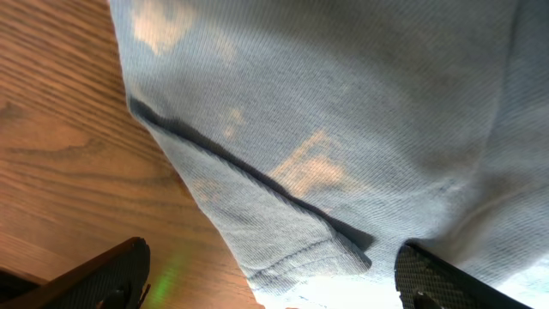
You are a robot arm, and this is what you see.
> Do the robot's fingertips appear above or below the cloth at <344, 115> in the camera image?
below
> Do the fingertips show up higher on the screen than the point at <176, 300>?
yes
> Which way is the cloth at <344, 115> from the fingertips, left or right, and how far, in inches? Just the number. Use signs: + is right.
0.7
